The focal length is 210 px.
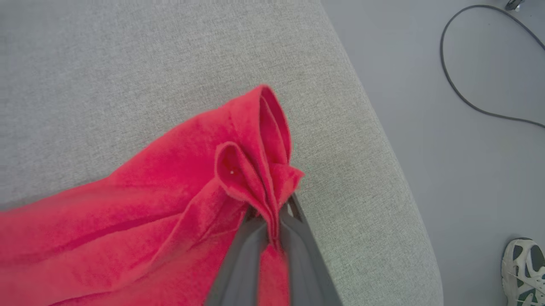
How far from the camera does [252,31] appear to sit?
174 millimetres

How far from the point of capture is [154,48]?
0.19 metres

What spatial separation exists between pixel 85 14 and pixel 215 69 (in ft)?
0.45

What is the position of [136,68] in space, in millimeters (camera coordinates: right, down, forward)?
(-122, -75, 187)

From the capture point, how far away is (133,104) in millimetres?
181

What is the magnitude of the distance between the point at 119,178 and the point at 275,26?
0.17m

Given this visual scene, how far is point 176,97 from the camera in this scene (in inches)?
7.26

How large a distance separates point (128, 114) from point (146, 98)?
2.0 cm

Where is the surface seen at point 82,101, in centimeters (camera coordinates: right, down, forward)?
(-16.7, -4.5, 18.0)

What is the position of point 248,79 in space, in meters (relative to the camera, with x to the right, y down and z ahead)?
(-0.020, -0.063, 0.182)

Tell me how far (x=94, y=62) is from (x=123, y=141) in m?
0.09

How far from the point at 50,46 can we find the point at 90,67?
0.175ft

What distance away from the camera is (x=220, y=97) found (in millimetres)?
184

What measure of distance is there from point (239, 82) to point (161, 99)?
7.0cm

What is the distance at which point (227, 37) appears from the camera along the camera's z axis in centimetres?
17.8

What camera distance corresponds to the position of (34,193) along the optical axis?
0.16 m

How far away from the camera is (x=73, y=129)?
6.86 inches

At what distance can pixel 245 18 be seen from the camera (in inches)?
6.95
